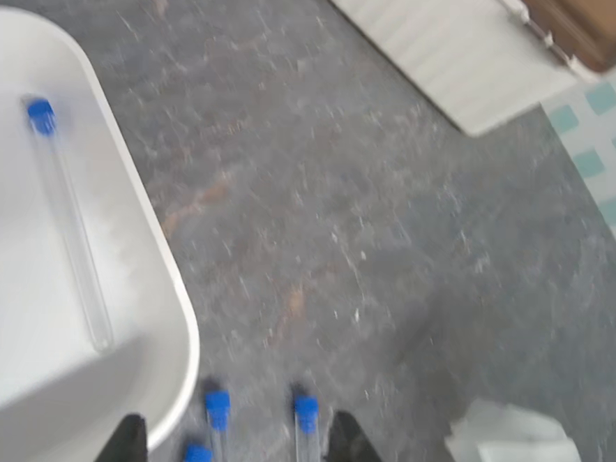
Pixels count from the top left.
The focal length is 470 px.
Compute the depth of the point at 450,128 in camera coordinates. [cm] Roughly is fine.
52cm
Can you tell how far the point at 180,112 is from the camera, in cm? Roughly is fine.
36cm
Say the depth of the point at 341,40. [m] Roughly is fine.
0.48m
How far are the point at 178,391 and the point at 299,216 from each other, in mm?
180mm
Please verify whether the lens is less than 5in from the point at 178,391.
no
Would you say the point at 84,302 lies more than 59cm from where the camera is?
no
